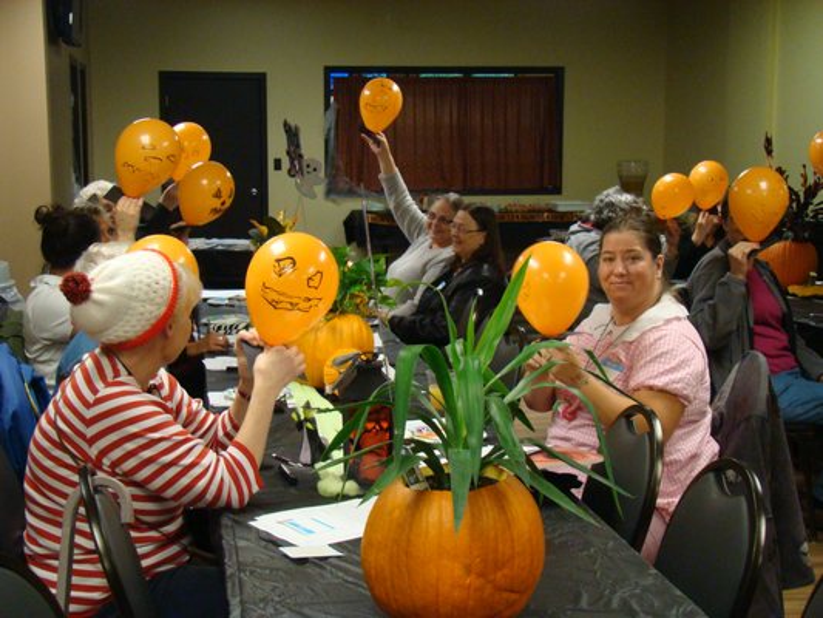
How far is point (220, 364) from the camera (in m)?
3.492
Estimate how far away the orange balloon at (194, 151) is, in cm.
475.4
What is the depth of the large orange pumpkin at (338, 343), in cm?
300.0
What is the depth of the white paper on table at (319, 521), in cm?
192.7
